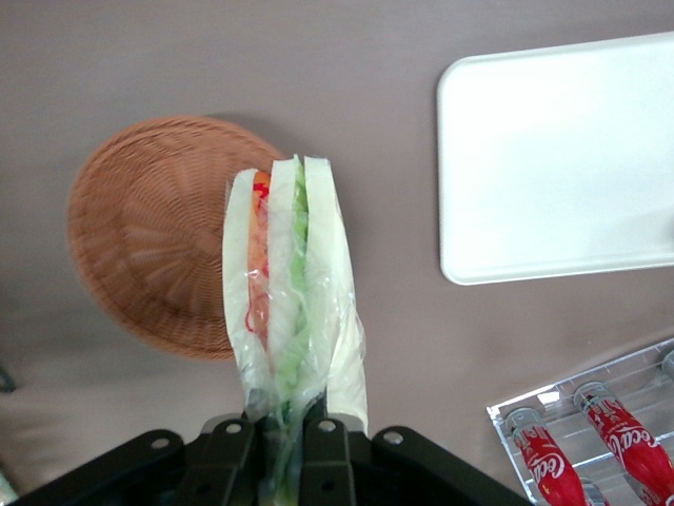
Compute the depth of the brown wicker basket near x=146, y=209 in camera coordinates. Estimated at 19.1 inches.
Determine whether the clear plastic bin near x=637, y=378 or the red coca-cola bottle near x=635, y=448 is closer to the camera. It's the red coca-cola bottle.
